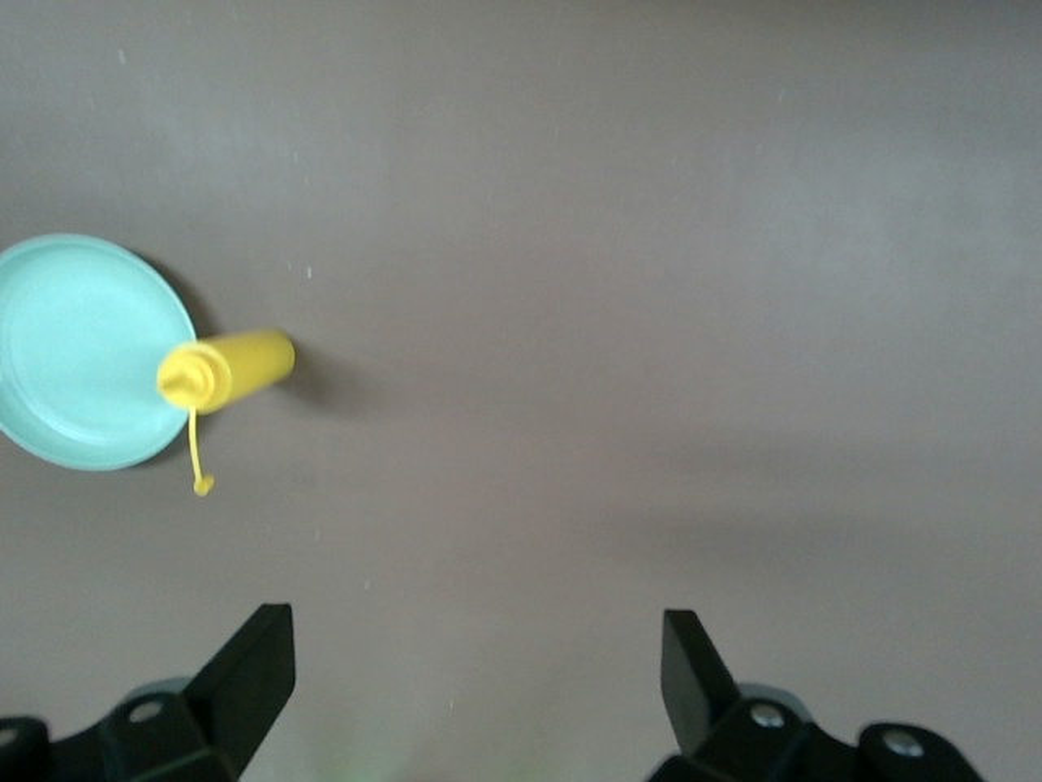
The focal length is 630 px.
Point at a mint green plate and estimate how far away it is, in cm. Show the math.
Location: (91, 321)
Edge pixels: (97, 240), (97, 470)
Span in pixels = 470 − 240 = 230 px
Actual span ≈ 19.9 cm
Distance = focal length × actual span ÷ span in pixels = 630 × 19.9 ÷ 230 = 54.5 cm
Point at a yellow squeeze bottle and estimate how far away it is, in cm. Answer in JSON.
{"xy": [207, 373], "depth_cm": 41.3}
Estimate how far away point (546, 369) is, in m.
0.56
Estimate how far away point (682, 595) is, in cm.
60.9
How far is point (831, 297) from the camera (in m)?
0.56
